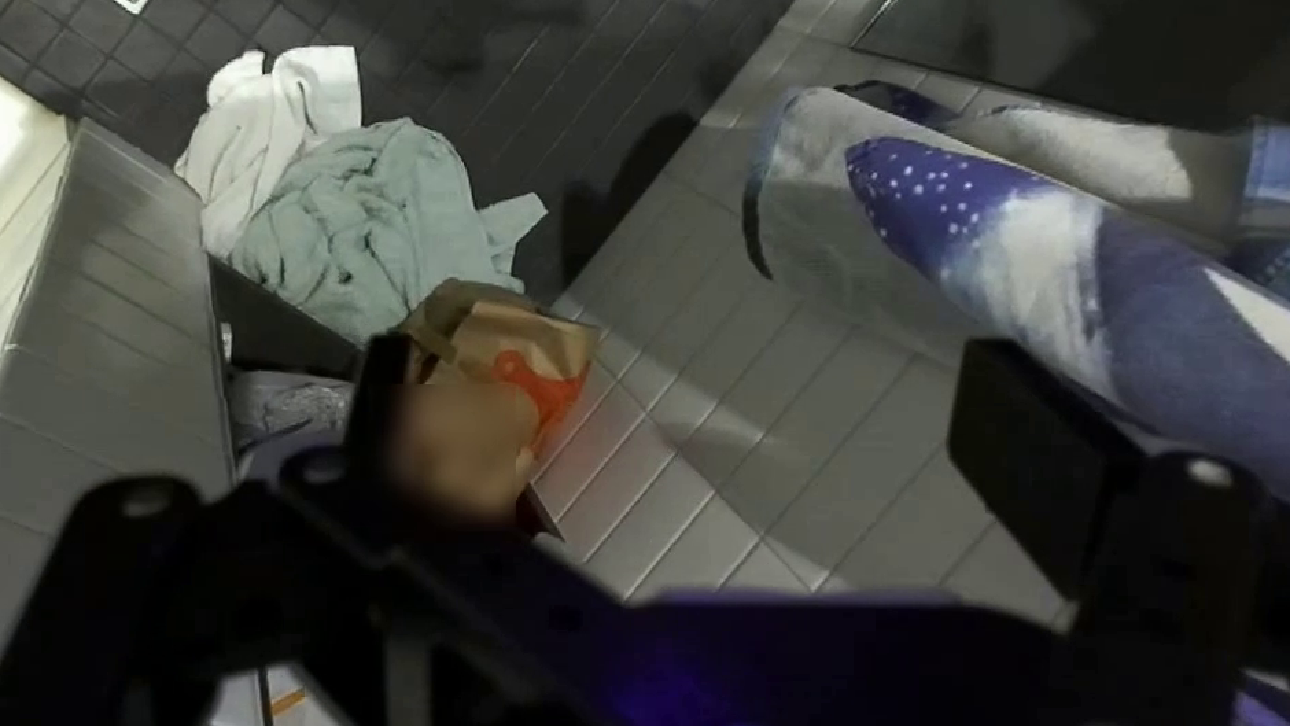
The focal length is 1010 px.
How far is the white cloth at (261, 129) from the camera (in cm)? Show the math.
Physical size ≈ 12.3 cm
Opposite edges: (211, 78), (292, 161)
Size in the image = √((292 − 211)² + (161 − 78)²) = 116 px
Distance = focal length × physical size ÷ size in the image = 1010 × 12.3 ÷ 116 = 107.1 cm
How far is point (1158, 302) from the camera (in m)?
0.509
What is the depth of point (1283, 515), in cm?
11.5
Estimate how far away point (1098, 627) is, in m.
0.084
